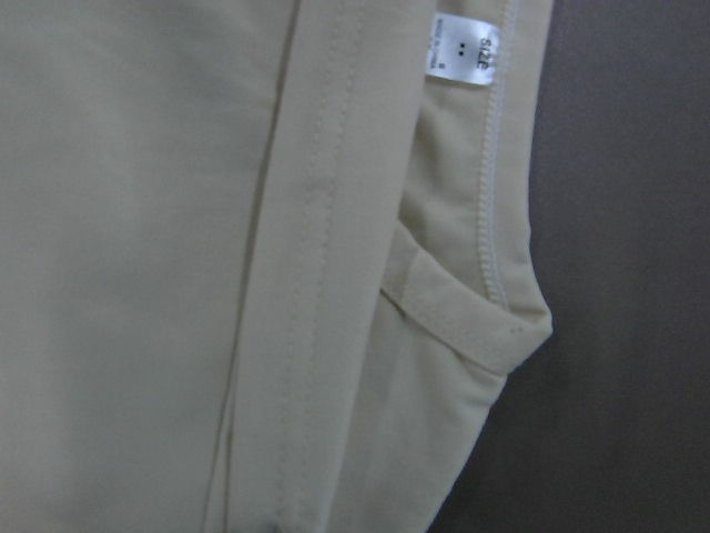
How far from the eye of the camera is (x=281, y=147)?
0.15 meters

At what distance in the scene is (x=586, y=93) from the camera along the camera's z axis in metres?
0.17

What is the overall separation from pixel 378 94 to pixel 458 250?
0.171 feet

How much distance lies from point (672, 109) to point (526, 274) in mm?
76

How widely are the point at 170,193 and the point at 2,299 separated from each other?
4.8cm

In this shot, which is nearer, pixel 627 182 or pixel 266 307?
pixel 266 307

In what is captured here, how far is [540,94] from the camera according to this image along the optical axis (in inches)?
6.49

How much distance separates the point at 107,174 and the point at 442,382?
0.11m

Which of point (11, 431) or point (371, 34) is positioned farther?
point (371, 34)

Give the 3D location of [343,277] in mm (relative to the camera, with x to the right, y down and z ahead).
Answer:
(-4, 3, 146)

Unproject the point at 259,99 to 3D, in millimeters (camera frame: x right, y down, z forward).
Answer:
(-28, -47, 146)

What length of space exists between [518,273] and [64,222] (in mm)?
129

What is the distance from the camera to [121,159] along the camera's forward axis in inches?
5.41

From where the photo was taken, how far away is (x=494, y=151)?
0.16 meters

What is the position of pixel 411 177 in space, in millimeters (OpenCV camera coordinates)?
(17, -27, 156)

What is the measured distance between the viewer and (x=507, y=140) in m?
0.16

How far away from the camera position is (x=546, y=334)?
151 mm

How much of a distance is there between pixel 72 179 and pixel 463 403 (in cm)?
12.4

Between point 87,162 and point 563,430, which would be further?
point 563,430

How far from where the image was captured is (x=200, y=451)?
13.7cm

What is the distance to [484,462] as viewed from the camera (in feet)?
0.51
